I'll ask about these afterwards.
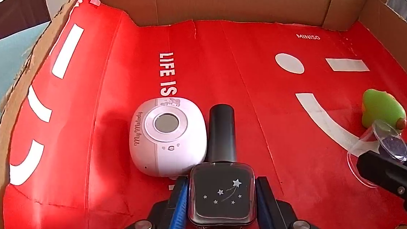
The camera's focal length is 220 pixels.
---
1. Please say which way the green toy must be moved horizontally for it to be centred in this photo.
left
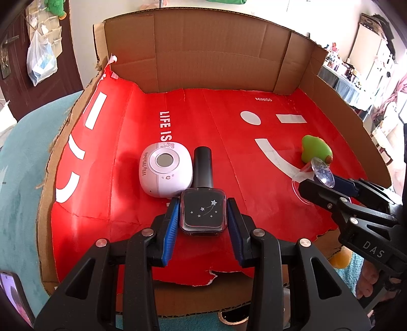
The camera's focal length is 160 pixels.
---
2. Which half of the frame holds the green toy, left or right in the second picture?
right
